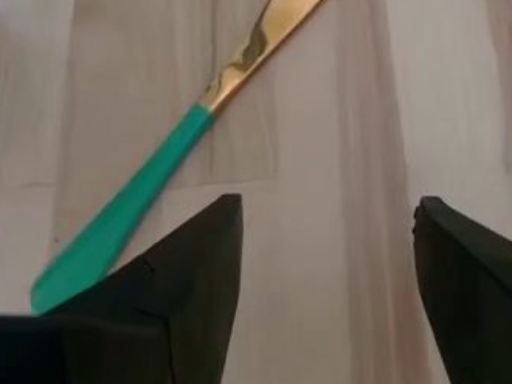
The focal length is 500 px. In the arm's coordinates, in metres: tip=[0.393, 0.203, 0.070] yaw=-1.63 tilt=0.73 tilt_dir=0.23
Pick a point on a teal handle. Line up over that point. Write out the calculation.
Teal handle: at (81, 265)
Going straight down, the gripper lands at: (364, 245)
Error right in the image ≈ -0.108 m
Error up in the image ≈ -0.006 m
Image right, in the arm's axes = (cos(yaw), sin(yaw)) = (cos(-1.63), sin(-1.63)) = (-0.059, -0.998)
Image up, in the arm's axes = (-sin(yaw), cos(yaw)) = (0.998, -0.059)
Move = error right · image right + error up · image up = -0.108 · (-0.059, -0.998) + (-0.006) · (0.998, -0.059) = (0.000, 0.108) m
New position = tip + move = (0.393, 0.203) + (0.000, 0.108) = (0.393, 0.311) m
Length of the move = √(0.000² + 0.108²) = 0.108 m
Lined up before moving (within 0.02 m)? 0.108 ≥ 0.02, so no
